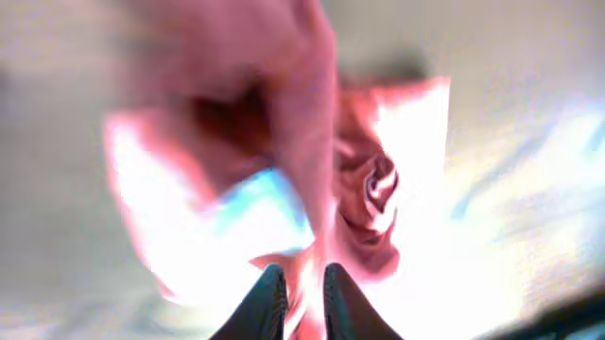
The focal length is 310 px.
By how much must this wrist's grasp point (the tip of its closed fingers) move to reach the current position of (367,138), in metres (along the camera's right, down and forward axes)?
(0.048, -0.058, 0.137)

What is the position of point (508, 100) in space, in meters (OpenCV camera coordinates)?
(0.173, -0.060, 0.260)

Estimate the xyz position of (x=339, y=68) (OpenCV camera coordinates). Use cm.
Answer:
(2.7, -7.8, 23.5)

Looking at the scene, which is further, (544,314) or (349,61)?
(544,314)

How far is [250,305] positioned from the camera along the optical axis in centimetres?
6.6

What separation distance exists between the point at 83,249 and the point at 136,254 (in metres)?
0.04

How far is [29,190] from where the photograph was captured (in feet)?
0.76

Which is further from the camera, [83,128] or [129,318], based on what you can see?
[129,318]

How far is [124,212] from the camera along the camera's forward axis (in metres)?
0.24

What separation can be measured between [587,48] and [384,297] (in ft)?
0.92

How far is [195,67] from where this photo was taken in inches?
8.65

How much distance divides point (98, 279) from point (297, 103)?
22.2 centimetres

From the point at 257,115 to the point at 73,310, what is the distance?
23.3 centimetres

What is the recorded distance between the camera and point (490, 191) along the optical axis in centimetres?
28.1

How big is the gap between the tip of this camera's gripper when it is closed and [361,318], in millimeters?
37

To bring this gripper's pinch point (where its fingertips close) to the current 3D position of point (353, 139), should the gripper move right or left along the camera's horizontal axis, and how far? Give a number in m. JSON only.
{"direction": "right", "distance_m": 0.037}

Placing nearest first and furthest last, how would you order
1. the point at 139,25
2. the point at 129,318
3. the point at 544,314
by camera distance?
1. the point at 139,25
2. the point at 129,318
3. the point at 544,314

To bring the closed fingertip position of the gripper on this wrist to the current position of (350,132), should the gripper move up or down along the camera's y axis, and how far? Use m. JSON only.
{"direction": "up", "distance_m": 0.062}

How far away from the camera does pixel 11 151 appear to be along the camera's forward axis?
222mm

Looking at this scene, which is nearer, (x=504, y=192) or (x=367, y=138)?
(x=367, y=138)

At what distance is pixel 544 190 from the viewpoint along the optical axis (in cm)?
28.8

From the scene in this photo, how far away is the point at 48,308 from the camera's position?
10.15 inches

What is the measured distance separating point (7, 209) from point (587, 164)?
49.8cm

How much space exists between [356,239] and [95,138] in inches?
8.52

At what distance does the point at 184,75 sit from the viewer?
221 mm

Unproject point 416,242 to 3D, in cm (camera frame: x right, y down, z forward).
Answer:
(10.4, 6.7, 28.5)

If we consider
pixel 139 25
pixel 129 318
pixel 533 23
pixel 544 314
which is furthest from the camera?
pixel 544 314
